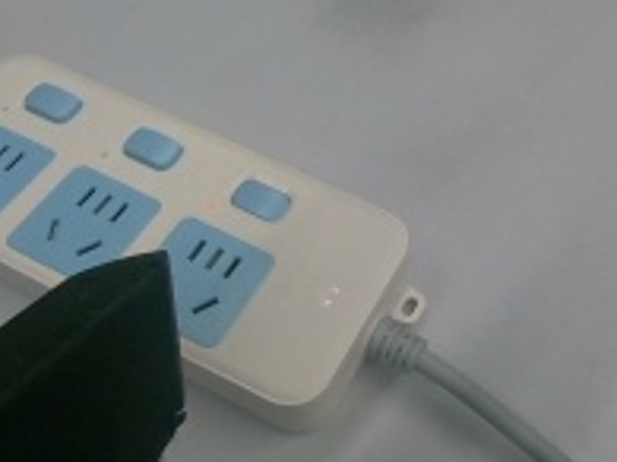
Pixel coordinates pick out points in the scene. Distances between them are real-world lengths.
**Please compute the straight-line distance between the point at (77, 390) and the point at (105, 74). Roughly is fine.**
10 inches

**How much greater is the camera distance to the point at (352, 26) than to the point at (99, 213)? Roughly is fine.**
Estimated 3 inches.

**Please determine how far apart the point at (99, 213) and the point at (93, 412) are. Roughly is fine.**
About 6 inches, straight-line.

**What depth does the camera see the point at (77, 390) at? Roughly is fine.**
Somewhere near 3 inches.

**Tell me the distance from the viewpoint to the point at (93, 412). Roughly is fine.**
Close to 3 inches.

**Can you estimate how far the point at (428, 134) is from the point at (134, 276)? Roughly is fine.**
That's roughly 8 inches.

